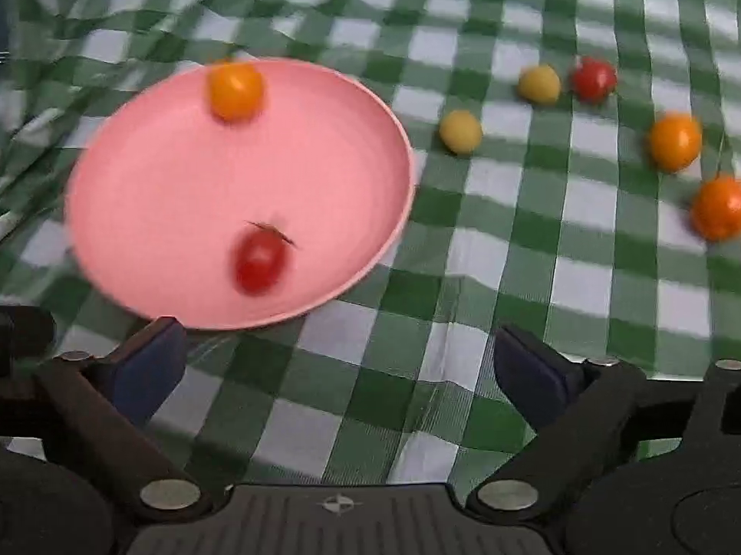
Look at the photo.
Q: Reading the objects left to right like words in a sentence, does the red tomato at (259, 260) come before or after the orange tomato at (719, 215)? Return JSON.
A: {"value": "before"}
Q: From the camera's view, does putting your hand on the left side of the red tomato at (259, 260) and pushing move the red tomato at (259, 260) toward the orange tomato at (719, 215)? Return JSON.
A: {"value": "yes"}
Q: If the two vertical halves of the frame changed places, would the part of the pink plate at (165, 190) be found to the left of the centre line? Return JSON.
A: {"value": "no"}
